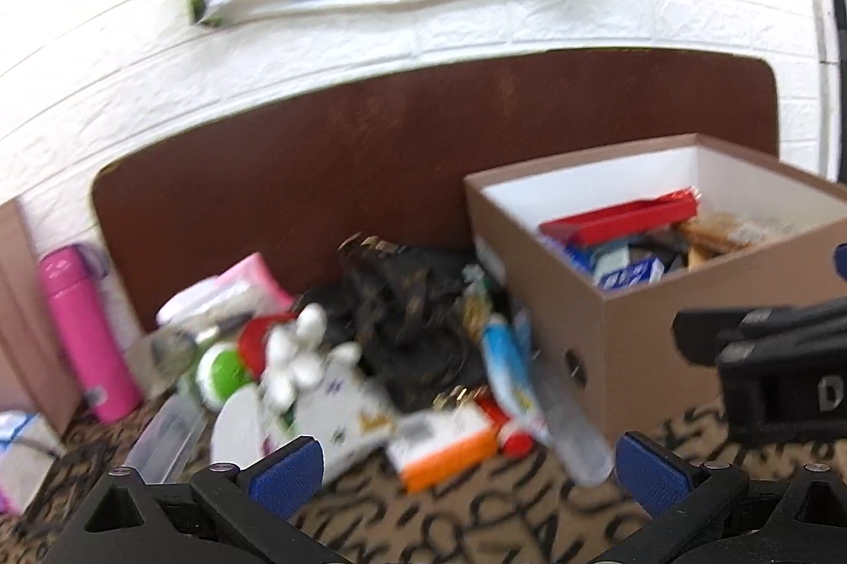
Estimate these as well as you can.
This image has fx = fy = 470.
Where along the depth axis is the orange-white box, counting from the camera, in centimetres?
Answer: Approx. 28.6 cm.
